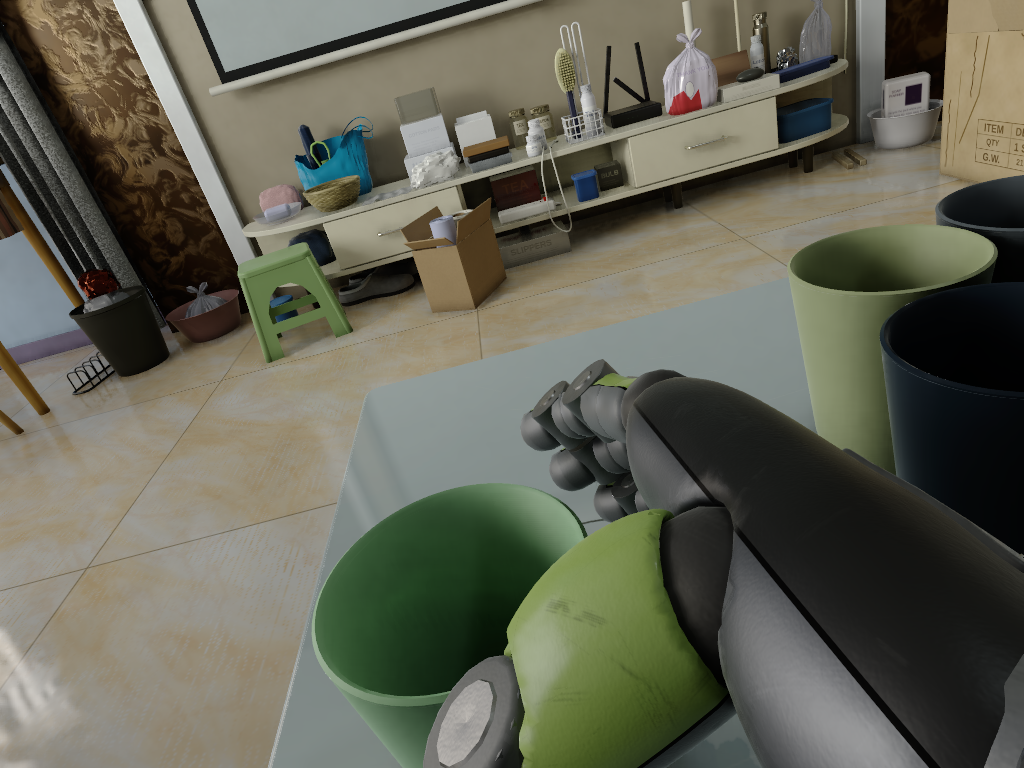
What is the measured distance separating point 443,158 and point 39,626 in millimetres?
1582

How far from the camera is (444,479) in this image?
37.8 cm

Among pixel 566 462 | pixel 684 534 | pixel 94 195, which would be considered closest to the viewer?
pixel 684 534

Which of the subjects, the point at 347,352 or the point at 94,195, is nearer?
the point at 347,352

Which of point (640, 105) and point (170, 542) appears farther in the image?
point (640, 105)

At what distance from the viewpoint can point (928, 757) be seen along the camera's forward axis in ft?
0.17

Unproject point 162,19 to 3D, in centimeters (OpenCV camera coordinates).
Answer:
(-112.8, -117.6, 208.1)

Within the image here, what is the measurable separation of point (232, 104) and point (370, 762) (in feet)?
7.98

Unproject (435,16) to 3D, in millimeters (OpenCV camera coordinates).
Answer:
(-247, -1189, 2086)

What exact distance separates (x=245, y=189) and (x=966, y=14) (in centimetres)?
225.6

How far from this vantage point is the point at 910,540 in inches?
2.71

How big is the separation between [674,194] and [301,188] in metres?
1.34

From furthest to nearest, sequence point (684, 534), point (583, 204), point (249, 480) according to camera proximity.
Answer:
point (583, 204)
point (249, 480)
point (684, 534)

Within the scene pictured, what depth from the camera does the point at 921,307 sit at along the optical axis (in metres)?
0.22

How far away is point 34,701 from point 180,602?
22.2 cm

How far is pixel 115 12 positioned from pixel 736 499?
264.4 cm

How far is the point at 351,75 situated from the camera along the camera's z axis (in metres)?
2.20

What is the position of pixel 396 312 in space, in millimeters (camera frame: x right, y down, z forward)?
(-373, -231, 2080)

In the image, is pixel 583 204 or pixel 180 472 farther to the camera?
pixel 583 204

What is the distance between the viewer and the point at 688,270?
69.46 inches

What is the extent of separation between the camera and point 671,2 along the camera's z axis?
2.17 m

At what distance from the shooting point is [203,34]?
6.750 feet

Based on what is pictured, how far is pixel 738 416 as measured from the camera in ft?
0.34
